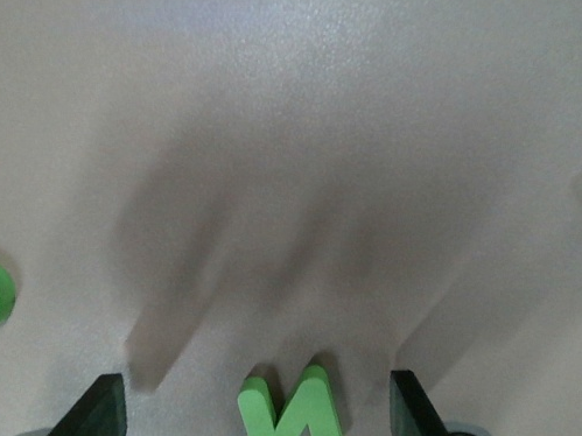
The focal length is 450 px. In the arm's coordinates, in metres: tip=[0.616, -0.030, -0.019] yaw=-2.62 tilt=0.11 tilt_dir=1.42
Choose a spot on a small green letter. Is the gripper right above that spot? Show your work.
Small green letter: pixel (310, 408)
Where the gripper would land: (258, 379)
Error right in the image ≈ 0.020 m
Error up in the image ≈ 0.002 m
Image right, in the arm's axes = (cos(yaw), sin(yaw)) = (cos(-2.62), sin(-2.62)) = (-0.867, -0.498)
Image up, in the arm's axes = (-sin(yaw), cos(yaw)) = (0.498, -0.867)
Move = error right × image right + error up × image up = 0.020 × (-0.867, -0.498) + 0.002 × (0.498, -0.867) = (-0.016, -0.012) m
Goal = tip + move = (0.616, -0.030) + (-0.016, -0.012) = (0.600, -0.042) m
Length of the move = √((-0.016)² + (-0.012)²) = 0.02000 m
Lined up (within 0.02 m)? 0.02000 ≥ 0.02, so no
